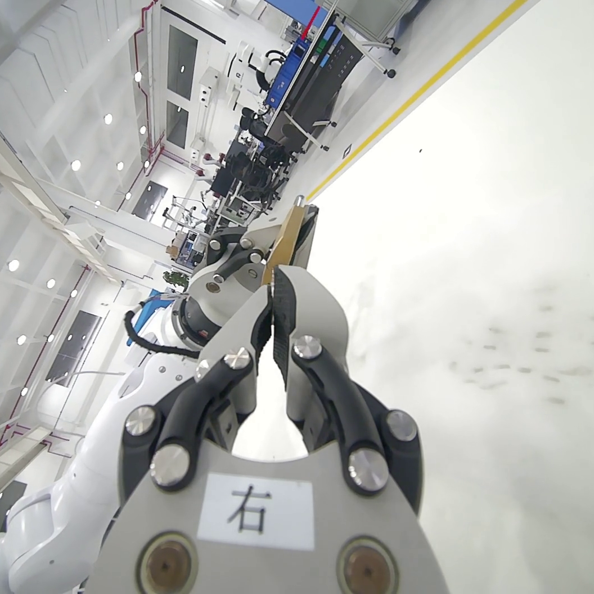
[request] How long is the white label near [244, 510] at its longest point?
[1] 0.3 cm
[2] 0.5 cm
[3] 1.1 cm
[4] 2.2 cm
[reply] 4
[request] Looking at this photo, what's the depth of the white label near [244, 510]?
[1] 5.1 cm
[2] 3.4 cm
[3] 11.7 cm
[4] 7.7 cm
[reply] 1
